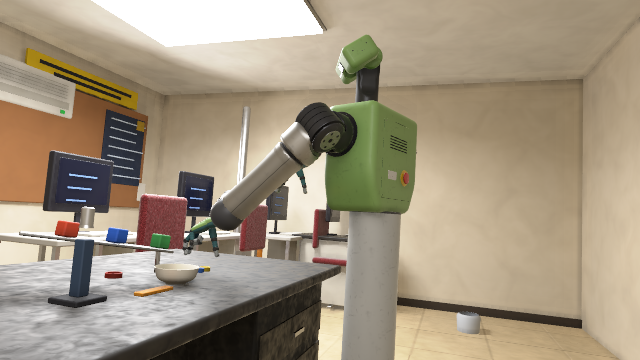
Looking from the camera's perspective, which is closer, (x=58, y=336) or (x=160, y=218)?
(x=58, y=336)

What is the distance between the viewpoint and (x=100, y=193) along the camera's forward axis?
3.131 m

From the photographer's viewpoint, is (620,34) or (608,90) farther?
(608,90)

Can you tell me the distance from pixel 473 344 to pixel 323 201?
2.491 meters

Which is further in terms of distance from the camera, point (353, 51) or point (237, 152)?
point (237, 152)

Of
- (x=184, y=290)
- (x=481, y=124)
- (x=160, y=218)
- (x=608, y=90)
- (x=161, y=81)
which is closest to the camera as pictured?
(x=184, y=290)

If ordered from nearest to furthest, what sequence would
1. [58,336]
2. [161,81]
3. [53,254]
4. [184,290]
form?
[58,336] → [184,290] → [53,254] → [161,81]

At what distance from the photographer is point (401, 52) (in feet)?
13.422

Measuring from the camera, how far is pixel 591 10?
3.093m

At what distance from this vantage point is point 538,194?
14.793 feet

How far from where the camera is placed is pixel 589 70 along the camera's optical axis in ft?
13.927

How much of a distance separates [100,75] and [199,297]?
5003 millimetres

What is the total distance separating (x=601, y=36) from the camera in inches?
137.53

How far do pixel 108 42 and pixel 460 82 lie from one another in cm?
399.0

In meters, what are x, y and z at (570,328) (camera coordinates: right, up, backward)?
(2.614, -1.550, -4.219)

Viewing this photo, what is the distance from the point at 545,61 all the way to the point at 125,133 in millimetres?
5104

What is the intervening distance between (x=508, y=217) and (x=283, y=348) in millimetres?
3860

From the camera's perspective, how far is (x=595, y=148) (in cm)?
402.1

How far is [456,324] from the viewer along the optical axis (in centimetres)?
408.4

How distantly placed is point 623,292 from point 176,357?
351.1 centimetres

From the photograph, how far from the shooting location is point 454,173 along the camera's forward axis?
4.807 metres

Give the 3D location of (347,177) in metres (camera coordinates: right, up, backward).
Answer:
(0.075, 0.007, -1.098)

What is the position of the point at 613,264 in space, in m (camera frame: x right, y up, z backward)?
(2.525, -0.727, -3.478)
